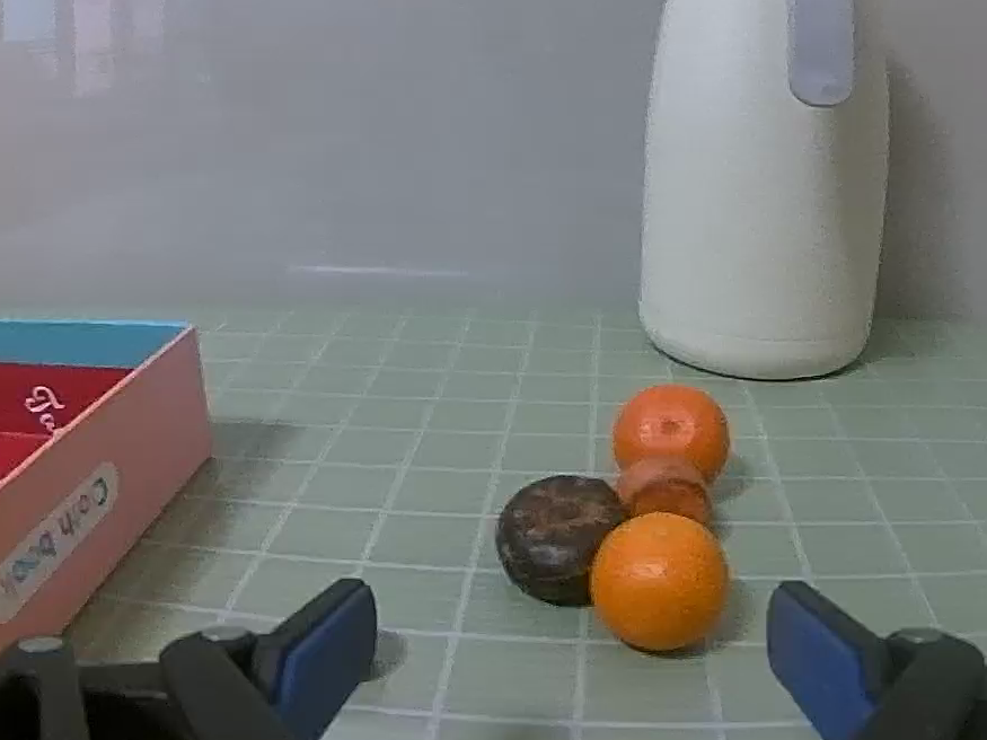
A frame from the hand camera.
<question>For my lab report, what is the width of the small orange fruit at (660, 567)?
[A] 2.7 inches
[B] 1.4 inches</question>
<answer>[B]</answer>
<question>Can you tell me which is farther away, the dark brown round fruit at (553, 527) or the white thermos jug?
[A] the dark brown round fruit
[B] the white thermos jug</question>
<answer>[B]</answer>
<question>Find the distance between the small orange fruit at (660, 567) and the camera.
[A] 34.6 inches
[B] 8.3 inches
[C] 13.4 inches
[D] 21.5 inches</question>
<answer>[B]</answer>
